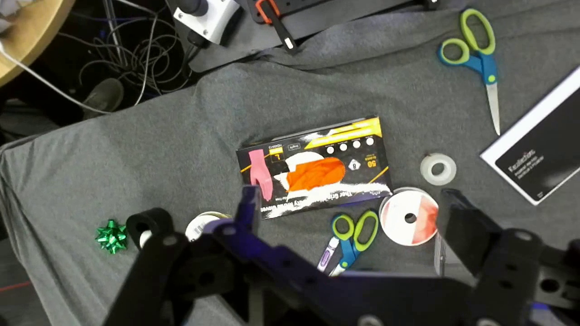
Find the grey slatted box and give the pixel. This photo doesn't show any grey slatted box.
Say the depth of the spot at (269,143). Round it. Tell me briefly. The camera depth at the spot at (269,143) is 0.56 m.
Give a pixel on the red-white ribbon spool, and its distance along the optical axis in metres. (409,217), 0.58 m
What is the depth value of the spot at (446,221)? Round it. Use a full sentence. Seen from the camera, the spot at (446,221) lies at a depth of 0.15 m.
